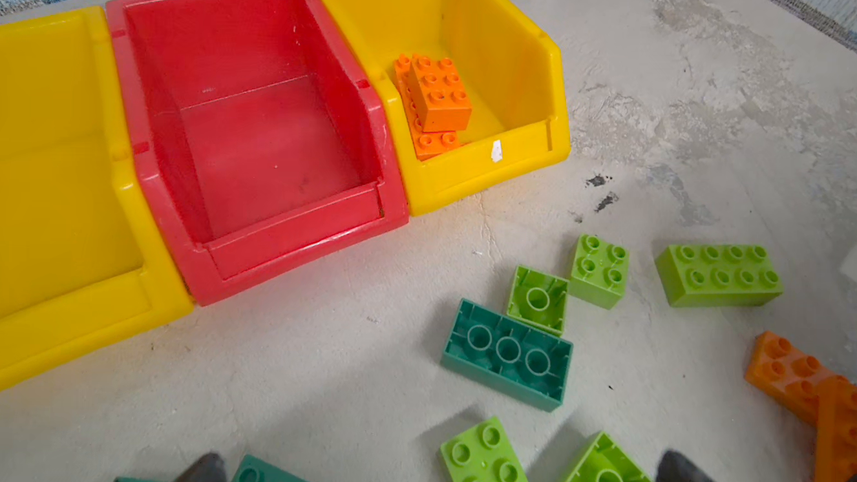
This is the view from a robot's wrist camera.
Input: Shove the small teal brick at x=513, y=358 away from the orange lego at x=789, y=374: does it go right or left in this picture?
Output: Left.
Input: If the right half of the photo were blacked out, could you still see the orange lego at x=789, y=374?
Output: No.
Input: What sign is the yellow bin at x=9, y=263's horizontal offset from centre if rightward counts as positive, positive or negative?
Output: Negative.
